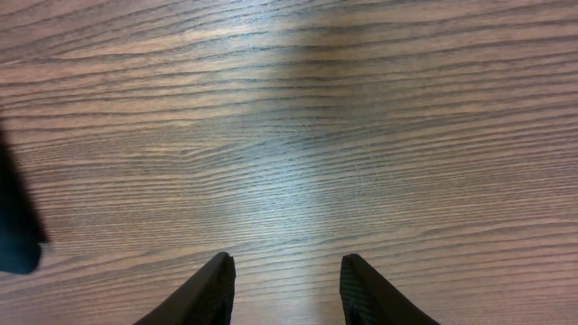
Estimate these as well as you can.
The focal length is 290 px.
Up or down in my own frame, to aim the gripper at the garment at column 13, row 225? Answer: down
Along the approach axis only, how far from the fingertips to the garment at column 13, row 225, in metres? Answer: 0.123 metres
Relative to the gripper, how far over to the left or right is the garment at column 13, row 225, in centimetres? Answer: 22.6 centimetres left
